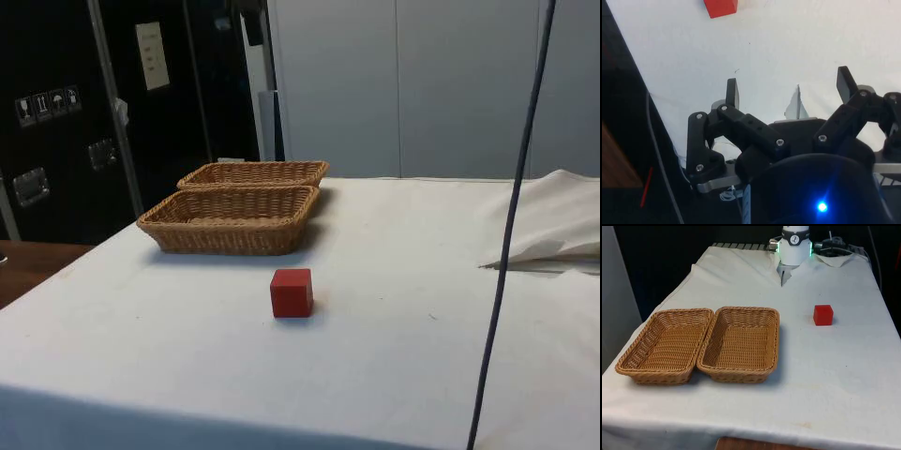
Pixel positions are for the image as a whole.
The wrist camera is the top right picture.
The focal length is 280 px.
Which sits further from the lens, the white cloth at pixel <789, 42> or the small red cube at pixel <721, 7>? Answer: The white cloth sits farther back.
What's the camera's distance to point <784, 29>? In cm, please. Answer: 58.5 cm or so.
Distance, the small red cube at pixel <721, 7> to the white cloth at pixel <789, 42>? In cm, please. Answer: Roughly 17.4 cm.
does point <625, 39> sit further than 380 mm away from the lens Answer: Yes.
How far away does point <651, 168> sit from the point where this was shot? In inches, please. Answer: Looks like 47.2 in.
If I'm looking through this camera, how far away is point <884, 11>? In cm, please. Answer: The depth is 55.3 cm.
